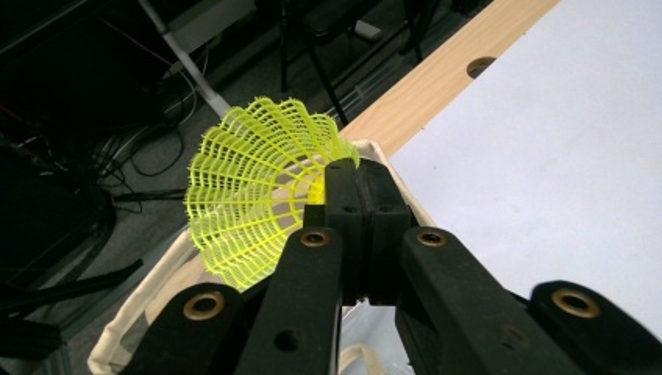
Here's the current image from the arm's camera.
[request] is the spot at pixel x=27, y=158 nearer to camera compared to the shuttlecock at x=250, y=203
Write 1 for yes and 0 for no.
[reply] 0
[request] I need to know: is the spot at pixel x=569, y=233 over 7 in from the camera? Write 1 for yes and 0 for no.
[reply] 1
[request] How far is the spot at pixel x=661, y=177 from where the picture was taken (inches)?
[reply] Approx. 12.5 in
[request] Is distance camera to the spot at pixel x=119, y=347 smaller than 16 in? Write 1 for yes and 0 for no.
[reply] 1
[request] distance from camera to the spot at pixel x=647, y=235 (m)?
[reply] Approx. 0.296 m
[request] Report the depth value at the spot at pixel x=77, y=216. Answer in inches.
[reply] Approx. 50.9 in
